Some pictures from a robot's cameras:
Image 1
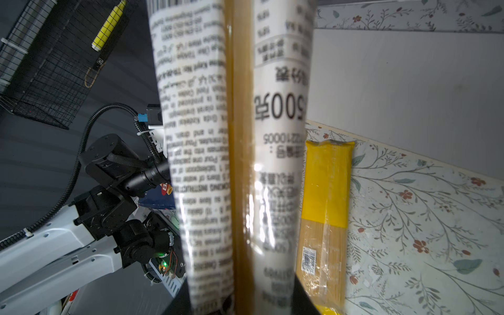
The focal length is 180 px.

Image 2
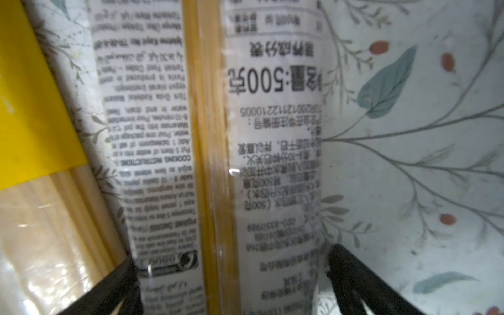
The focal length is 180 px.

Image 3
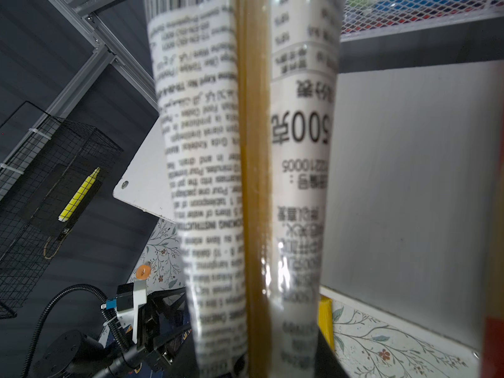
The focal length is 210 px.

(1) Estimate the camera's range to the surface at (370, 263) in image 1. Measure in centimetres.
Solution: Approximately 30.3 cm
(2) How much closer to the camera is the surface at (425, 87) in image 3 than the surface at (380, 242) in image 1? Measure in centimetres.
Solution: 12.9 cm
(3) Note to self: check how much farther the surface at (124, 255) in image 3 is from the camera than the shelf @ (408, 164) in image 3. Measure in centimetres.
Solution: Approximately 57.7 cm
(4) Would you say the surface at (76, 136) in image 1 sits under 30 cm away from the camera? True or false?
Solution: False
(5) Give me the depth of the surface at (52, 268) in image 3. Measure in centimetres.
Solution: Approximately 57.8 cm
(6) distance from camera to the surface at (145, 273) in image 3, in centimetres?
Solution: Approximately 66.9 cm
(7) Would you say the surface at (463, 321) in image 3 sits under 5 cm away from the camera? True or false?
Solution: False
